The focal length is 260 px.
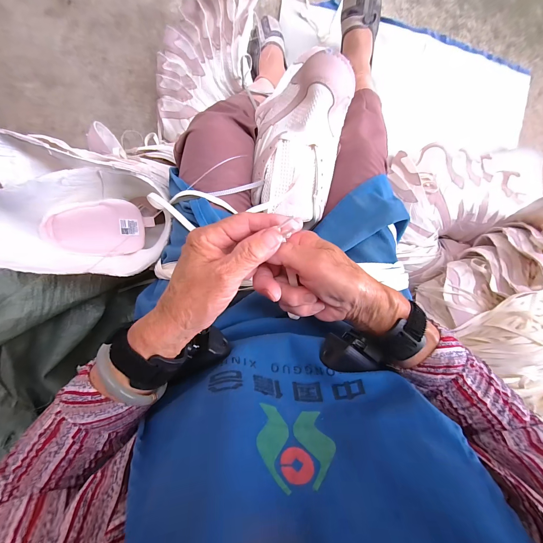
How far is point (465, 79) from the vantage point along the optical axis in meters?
0.769

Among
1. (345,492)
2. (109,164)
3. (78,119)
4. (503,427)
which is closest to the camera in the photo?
(345,492)

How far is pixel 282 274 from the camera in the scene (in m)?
0.244

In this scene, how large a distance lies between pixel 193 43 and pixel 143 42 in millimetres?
219

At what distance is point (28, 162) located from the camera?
0.318 m

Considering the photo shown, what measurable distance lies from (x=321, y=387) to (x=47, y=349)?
21.64 inches

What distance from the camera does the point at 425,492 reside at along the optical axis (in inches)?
6.48

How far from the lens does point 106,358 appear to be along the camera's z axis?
20.1cm

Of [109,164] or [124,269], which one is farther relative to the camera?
[124,269]

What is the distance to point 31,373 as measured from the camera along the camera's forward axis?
490mm

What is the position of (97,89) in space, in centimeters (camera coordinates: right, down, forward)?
(-41.3, -43.0, 61.0)

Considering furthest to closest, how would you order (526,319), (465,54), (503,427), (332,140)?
(465,54)
(526,319)
(332,140)
(503,427)

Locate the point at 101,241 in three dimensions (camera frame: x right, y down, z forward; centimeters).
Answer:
(-25.7, -4.6, 39.0)

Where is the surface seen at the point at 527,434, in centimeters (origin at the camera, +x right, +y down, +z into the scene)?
(21.4, 13.6, 21.6)

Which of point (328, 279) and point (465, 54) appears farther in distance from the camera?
point (465, 54)

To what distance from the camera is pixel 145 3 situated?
0.614m

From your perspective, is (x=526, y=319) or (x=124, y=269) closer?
(x=124, y=269)

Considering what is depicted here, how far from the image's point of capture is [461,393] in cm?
23.1

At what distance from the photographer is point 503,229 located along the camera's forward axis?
1.907 feet

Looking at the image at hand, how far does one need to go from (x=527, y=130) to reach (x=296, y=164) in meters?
0.969

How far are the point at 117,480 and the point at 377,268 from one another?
0.357 metres

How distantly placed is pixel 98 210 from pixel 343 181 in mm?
354

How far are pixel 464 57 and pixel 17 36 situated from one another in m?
1.158
